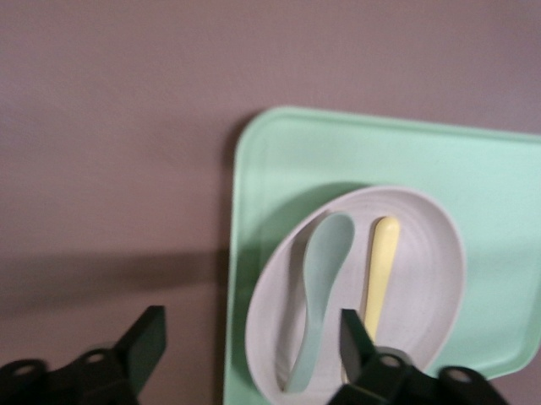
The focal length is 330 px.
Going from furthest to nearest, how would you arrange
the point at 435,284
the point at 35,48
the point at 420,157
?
the point at 435,284 > the point at 420,157 > the point at 35,48

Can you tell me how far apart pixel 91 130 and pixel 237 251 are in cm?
11.5

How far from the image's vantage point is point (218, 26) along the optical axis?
7.73 inches

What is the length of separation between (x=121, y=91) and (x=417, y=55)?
0.21 m

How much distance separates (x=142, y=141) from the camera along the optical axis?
19.5 cm

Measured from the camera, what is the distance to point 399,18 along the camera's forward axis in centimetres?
23.9

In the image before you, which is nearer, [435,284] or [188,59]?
[188,59]

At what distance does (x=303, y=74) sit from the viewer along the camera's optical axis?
0.22 meters

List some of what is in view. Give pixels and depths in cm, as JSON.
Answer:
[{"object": "plate", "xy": [423, 278], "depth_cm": 29.1}, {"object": "fork", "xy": [380, 270], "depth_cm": 26.7}]

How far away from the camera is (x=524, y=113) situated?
1.010 ft

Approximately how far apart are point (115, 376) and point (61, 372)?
1.07 inches

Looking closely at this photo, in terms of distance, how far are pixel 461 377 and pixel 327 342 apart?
0.18 meters

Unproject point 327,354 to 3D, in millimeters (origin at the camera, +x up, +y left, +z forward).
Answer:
(-122, -45, 267)

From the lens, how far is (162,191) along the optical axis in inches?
8.10

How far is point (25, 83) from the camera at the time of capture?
0.17 metres

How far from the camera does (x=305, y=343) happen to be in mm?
245

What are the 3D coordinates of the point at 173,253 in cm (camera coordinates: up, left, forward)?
(-3.1, 6.6, 21.7)

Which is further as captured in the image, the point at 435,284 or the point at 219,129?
the point at 435,284
